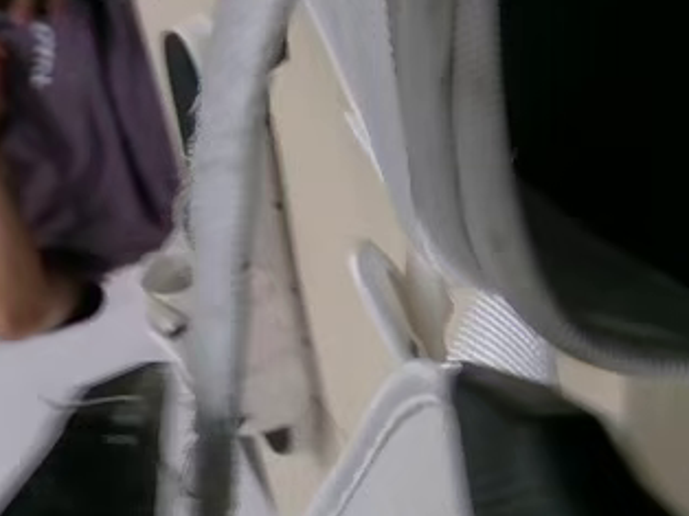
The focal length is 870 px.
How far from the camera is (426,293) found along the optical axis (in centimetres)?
33.5

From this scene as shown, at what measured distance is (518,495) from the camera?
3.04 inches

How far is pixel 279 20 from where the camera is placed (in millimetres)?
79

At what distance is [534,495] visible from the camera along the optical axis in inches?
2.91

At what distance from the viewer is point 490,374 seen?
0.09 m

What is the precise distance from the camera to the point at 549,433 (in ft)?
0.25

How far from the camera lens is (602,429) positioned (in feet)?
0.26
